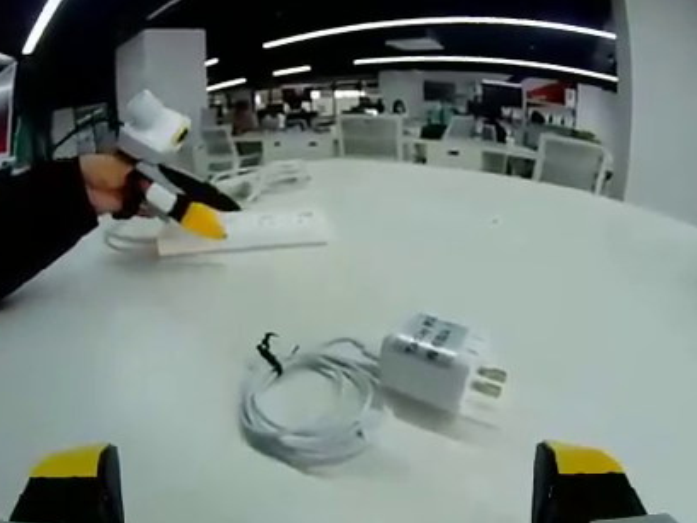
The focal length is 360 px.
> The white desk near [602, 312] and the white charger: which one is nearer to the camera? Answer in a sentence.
Comparing the white desk with the white charger, the nearer to the camera is the white charger.
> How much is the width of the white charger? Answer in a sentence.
From the image, the width of the white charger is estimated at 47 mm.
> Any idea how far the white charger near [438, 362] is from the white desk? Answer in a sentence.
A straight line from the white charger to the white desk would be 236 mm long.
